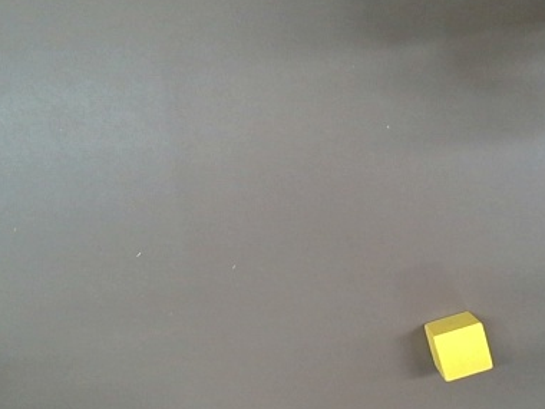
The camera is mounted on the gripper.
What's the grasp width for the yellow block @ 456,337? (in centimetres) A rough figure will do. 5
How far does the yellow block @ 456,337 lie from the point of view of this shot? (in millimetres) 545
